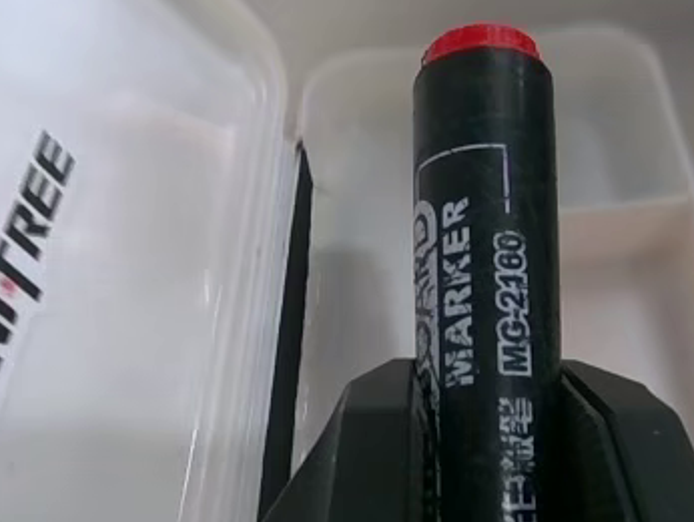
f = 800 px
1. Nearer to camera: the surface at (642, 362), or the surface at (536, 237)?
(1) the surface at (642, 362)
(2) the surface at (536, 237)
2
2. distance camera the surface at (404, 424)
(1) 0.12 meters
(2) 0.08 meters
2
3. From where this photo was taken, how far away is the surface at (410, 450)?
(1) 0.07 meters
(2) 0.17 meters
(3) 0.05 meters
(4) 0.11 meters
1
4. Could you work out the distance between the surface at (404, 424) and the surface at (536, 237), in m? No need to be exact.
0.03 meters
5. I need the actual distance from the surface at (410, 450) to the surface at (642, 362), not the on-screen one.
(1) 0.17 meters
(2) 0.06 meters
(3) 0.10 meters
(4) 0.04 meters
3
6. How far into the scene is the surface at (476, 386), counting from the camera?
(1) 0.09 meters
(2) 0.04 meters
1
